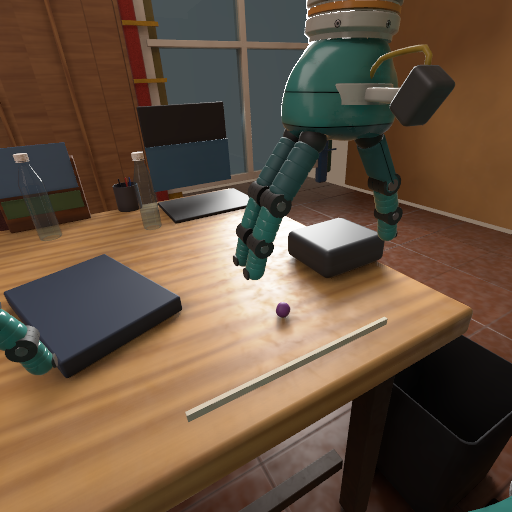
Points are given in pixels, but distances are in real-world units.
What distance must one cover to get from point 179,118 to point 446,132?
9.149ft

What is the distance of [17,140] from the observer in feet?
7.963

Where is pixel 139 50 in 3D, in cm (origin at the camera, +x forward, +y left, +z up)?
(255.3, 95.5, 168.4)

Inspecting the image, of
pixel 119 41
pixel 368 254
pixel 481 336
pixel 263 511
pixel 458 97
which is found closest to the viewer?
pixel 368 254

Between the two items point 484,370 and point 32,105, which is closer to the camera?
point 484,370

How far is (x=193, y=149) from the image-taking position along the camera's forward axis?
4.135 ft

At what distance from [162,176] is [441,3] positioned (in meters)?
3.081

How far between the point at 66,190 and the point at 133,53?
206.7cm

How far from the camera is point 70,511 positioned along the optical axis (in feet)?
1.050

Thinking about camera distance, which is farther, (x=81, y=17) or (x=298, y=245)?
(x=81, y=17)

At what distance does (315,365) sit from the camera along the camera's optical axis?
475 mm

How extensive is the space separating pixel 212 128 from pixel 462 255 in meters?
2.074

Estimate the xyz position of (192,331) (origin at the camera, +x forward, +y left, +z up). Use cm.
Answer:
(56.0, 11.4, -13.6)

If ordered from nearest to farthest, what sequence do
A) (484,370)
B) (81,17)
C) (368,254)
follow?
(368,254), (484,370), (81,17)

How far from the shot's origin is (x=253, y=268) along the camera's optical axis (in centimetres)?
23.8

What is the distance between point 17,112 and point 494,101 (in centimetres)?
376.6

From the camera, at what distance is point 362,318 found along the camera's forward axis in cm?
56.7

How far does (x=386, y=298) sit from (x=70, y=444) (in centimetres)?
56.1

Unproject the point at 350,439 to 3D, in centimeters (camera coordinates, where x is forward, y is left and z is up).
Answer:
(80.3, -24.4, -47.3)

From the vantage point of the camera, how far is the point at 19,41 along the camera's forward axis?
7.308 feet

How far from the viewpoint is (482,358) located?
95.0 cm

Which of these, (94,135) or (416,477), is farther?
(94,135)

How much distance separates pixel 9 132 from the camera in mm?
2356
